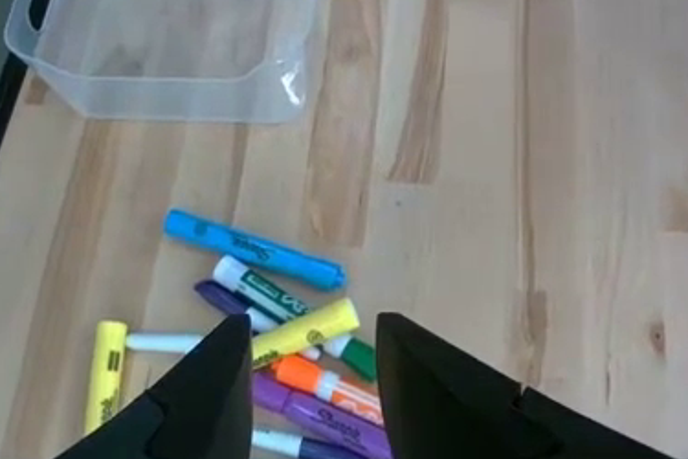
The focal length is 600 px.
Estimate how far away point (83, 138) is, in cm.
43.6
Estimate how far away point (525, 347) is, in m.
0.345
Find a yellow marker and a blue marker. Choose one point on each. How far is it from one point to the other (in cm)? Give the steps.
Yellow marker: pixel (332, 320), depth: about 32.9 cm
Blue marker: pixel (210, 235), depth: about 37.9 cm
Offset in the image plane: about 8.6 cm
Depth offset = 37.9 - 32.9 = 5.0 cm
Straight-line distance = sqrt(offset in the image plane^2 + depth offset^2) = sqrt(8.6^2 + 5.0^2) = 9.9 cm
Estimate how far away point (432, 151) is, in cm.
39.7
